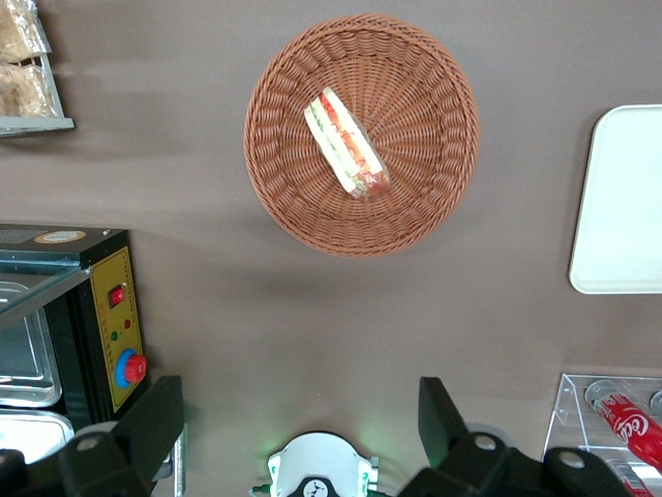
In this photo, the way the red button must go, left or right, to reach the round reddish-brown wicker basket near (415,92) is right.
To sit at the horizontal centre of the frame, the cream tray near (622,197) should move left.
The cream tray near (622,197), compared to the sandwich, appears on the right side in the image.
